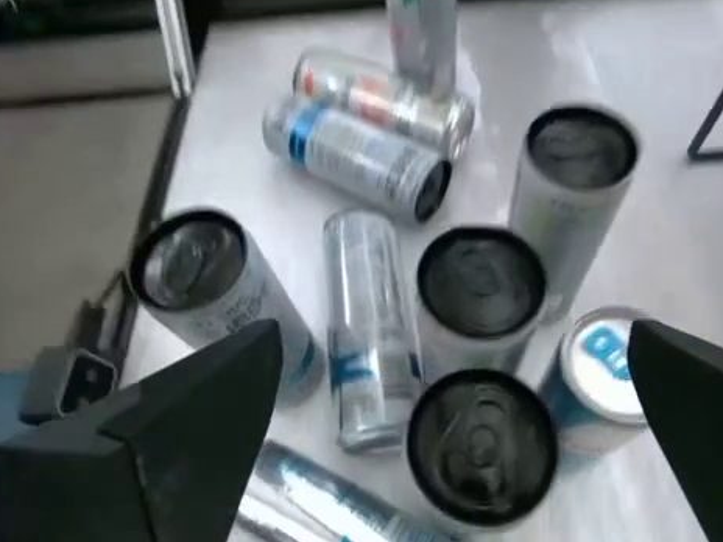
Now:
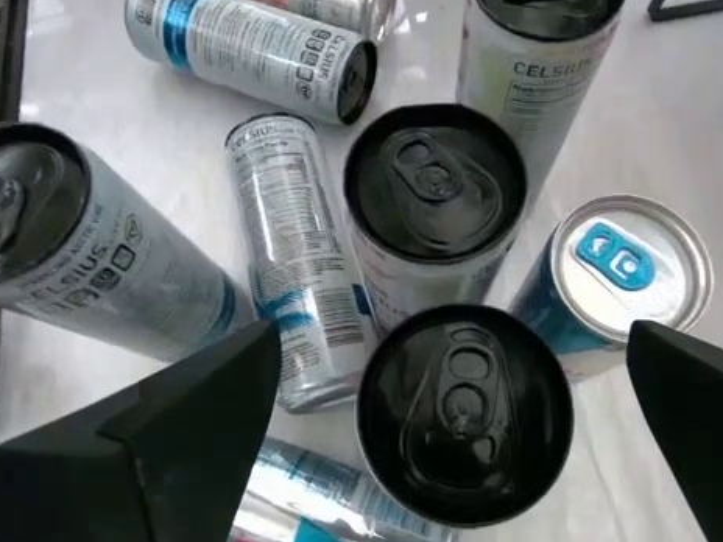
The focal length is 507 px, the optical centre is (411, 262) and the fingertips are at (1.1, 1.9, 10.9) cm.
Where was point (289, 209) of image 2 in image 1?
[366, 285]
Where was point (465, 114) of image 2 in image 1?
[509, 237]
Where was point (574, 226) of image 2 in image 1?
[584, 326]
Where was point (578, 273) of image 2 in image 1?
[584, 362]
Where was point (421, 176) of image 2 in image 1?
[473, 276]
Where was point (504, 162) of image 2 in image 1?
[533, 273]
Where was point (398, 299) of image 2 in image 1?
[446, 364]
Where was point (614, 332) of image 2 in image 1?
[613, 413]
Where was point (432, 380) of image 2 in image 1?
[463, 422]
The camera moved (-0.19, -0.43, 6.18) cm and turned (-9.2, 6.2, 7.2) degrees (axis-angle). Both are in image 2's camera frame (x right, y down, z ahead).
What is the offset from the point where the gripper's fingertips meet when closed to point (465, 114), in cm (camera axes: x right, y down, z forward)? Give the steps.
Match in image 1: (509, 237)
Lens distortion: small
Corrected for the turn = (509, 237) rotated by (9.2, -6.2, -7.2) degrees = (446, 146)
Disparity in y = 146 - 114 = 32 px
Pixels from centre = 146 - 262 = -116 px
Depth = (focal length · move down - pixels from centre · move ahead) / disparity = (507 · (-0.43) - (-116) · 6.18) / 32 = (-218.01 - (-716.88)) / 32 = 498.87 / 32 = 15.6 cm
Right of the camera = (x - centre x) · depth / focal length = (465 - 411) · 15.6 / 507 = 1.7 cm
Down from the camera = (y - centre y) · depth / focal length = (114 - 262) · 15.6 / 507 = -4.6 cm
Offset = (right, down, depth) - fingertips = (1.7, -4.6, 15.6) - (1.1, 1.9, 10.9) = (0.6, -6.5, 4.7) cm
Between the fingers? no
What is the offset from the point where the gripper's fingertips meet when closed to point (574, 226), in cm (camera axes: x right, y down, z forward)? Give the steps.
Match in image 1: (584, 326)
Lens distortion: small
Corrected for the turn = (584, 326) rotated by (9.2, -6.2, -7.2) degrees = (526, 226)
Disparity in x = 526 - 574 = -48 px
Pixels from centre = 526 - 411 = 115 px
Depth = (focal length · move right - pixels from centre · move ahead) / disparity = (507 · (-0.19) - 115 · 6.18) / (-48) = (-96.33 - 710.7) / (-48) = -807.03 / (-48) = 16.8 cm
Right of the camera = (x - centre x) · depth / focal length = (574 - 411) · 16.8 / 507 = 5.4 cm
Down from the camera = (y - centre y) · depth / focal length = (226 - 262) · 16.8 / 507 = -1.2 cm
Offset = (right, down, depth) - fingertips = (5.4, -1.2, 16.8) - (1.1, 1.9, 10.9) = (4.3, -3.1, 5.9) cm
Between the fingers? no
